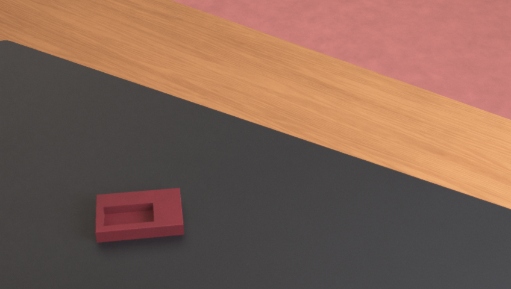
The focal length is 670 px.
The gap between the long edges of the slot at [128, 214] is 0.9 in.
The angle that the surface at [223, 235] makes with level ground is 0 degrees.
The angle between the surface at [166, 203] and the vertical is 90 degrees.
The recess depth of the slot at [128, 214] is 0.4 in.
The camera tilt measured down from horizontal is 41 degrees.
